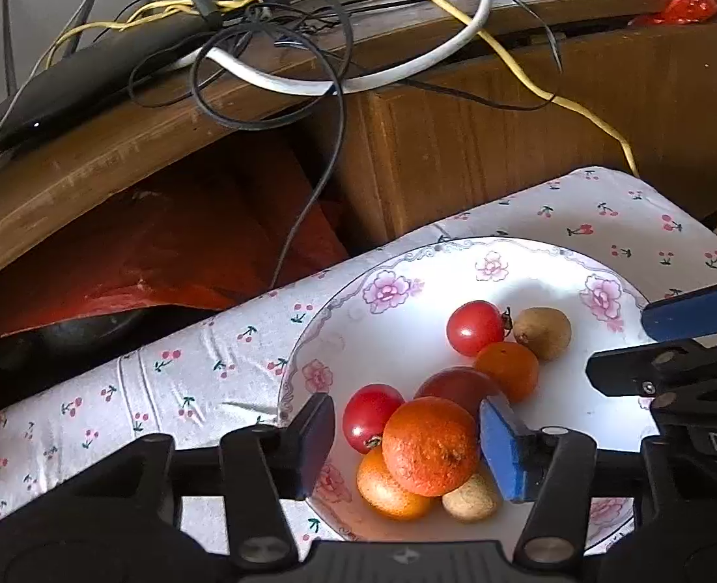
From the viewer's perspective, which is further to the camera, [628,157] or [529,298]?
[628,157]

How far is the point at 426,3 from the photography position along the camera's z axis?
0.31 metres

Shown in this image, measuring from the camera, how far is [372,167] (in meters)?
0.33

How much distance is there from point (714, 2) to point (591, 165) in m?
0.20

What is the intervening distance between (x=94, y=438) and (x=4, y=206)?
147mm

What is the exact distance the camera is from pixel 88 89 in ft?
0.91

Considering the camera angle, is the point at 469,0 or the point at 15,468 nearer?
the point at 15,468

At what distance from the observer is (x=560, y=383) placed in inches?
8.57

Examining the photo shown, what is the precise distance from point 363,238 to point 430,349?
18.3 centimetres

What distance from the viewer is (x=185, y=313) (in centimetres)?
35.8

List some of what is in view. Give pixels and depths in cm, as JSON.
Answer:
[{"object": "white flowered plate", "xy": [376, 290], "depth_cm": 26.7}, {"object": "big orange", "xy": [431, 446], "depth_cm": 14.9}, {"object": "black router", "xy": [96, 81], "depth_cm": 28.0}]

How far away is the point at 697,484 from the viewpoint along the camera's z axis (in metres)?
0.07

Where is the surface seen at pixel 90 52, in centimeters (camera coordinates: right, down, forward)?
(-23.9, -20.6, 33.9)

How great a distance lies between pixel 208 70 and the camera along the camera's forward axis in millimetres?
256

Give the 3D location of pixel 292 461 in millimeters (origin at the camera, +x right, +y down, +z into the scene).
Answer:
(-15, 37, 102)

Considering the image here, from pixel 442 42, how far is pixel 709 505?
0.27m

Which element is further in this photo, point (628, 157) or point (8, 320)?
point (628, 157)

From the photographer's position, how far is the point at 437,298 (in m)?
0.27
